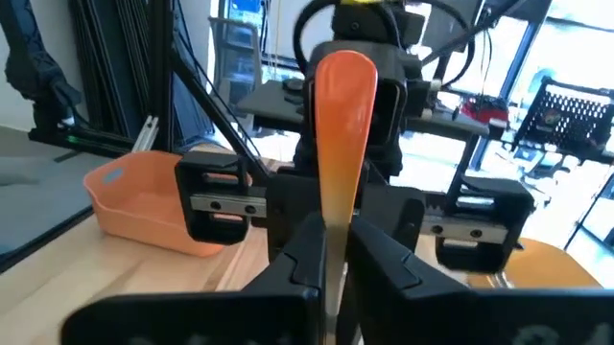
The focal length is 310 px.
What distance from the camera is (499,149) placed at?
10.552 feet

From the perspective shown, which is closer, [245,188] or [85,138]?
[245,188]

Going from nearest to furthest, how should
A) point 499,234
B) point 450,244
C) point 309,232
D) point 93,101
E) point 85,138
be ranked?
point 309,232 → point 499,234 → point 450,244 → point 85,138 → point 93,101

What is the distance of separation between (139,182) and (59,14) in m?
2.253

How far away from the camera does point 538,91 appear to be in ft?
6.295

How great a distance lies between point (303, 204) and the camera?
0.498 ft

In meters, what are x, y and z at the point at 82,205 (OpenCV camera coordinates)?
(-0.360, 0.051, 0.479)

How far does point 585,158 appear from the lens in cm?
201.0

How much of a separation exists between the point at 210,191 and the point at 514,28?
3703 millimetres

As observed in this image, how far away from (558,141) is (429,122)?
163.8 cm

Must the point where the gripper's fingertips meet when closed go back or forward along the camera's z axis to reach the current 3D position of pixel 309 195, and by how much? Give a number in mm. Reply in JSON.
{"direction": "forward", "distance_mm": 42}

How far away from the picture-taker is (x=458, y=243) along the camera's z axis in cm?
18.7

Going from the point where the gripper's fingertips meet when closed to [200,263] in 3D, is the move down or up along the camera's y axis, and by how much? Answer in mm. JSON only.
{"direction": "down", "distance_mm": 103}

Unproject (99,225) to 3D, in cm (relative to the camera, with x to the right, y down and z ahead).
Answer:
(-30.7, 7.6, 44.2)

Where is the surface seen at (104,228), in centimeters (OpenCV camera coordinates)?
(-28.8, 7.7, 42.4)

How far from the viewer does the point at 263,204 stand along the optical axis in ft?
0.571

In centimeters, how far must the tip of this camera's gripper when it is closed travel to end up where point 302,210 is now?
4.6

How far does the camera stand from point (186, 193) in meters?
0.173

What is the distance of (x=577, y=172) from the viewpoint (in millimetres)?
2981

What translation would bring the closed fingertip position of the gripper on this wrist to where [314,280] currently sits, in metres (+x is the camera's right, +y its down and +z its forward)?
(-0.010, 0.003, -0.048)

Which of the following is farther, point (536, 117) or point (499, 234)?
point (536, 117)

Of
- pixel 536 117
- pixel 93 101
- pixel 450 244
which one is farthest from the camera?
pixel 93 101

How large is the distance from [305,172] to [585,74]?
397.6cm

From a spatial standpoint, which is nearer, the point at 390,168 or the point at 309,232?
the point at 309,232

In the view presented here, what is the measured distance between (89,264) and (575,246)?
327.2 centimetres

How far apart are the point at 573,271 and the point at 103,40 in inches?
107.19

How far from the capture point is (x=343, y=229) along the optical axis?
97 millimetres
